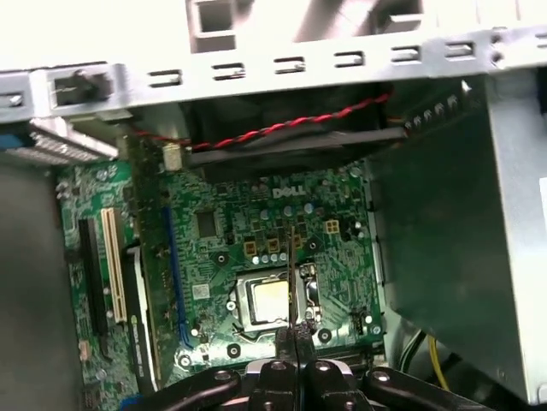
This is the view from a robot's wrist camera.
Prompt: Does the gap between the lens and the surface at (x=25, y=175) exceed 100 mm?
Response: yes

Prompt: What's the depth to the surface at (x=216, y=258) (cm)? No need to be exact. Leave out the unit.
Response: 27

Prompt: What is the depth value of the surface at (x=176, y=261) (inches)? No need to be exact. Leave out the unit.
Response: 10

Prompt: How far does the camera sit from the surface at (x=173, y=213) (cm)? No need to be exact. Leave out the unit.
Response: 27

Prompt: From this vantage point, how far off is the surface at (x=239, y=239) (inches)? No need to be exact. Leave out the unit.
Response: 11

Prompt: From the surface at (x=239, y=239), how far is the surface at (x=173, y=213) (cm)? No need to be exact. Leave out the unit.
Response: 6

